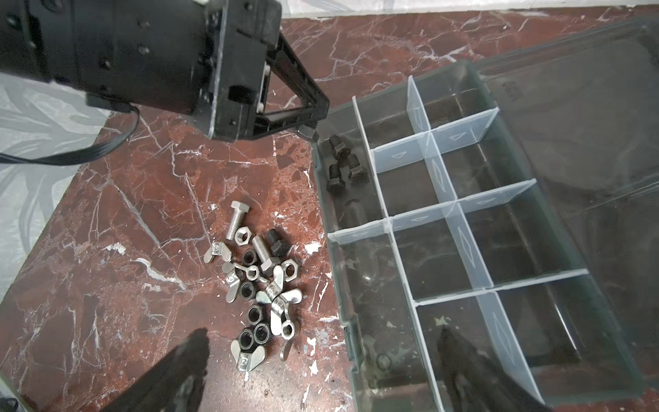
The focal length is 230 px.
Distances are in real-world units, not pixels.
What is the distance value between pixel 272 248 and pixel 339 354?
13.4 centimetres

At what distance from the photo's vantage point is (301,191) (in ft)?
1.06

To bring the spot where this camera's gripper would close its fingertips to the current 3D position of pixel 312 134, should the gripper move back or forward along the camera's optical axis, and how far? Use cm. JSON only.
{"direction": "forward", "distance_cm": 9.1}

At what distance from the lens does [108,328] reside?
0.34 meters

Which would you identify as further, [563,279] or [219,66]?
[563,279]

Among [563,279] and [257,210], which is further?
[257,210]

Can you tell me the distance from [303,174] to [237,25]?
232 millimetres

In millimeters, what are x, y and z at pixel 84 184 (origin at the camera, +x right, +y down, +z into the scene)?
(-471, -44, 464)

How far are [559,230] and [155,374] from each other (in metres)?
0.28

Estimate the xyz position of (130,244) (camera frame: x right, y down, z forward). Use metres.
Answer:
(-0.313, 0.058, 0.382)

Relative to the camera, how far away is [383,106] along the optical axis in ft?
0.98

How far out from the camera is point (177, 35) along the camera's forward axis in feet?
0.35

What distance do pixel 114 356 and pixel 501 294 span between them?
0.49 meters

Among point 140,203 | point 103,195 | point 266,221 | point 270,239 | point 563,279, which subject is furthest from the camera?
point 103,195

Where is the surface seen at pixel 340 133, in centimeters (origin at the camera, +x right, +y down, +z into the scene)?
(2.8, -9.7, 32.5)

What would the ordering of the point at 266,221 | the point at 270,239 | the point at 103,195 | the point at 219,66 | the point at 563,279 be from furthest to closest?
1. the point at 103,195
2. the point at 266,221
3. the point at 270,239
4. the point at 563,279
5. the point at 219,66

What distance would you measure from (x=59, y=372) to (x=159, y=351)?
18.6 cm

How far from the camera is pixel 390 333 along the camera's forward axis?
9.59 inches

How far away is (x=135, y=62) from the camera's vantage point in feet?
0.33

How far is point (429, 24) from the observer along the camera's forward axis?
1.137 feet

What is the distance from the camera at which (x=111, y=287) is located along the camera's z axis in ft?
1.20

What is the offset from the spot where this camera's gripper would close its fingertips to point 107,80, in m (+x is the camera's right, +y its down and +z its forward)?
(-0.091, -0.102, 0.006)

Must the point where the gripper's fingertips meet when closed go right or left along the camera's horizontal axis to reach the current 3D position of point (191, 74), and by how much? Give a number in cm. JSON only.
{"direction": "left", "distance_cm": 6.3}

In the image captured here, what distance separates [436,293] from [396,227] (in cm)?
7.5

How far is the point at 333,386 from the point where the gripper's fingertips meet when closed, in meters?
0.20

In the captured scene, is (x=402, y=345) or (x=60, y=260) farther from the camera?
(x=60, y=260)

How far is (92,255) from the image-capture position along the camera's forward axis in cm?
39.9
